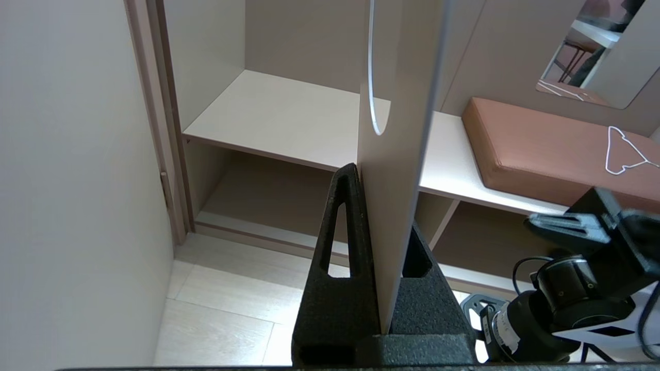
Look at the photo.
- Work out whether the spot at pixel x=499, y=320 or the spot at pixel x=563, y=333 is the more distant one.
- The spot at pixel x=499, y=320
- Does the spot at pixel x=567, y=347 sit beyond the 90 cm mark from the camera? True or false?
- False
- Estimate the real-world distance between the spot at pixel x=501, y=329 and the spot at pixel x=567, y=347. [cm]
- 7 cm
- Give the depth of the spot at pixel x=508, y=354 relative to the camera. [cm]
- 44 cm
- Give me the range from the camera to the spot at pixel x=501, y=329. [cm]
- 45 cm
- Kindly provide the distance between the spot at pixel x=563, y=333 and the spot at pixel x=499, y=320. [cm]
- 8 cm
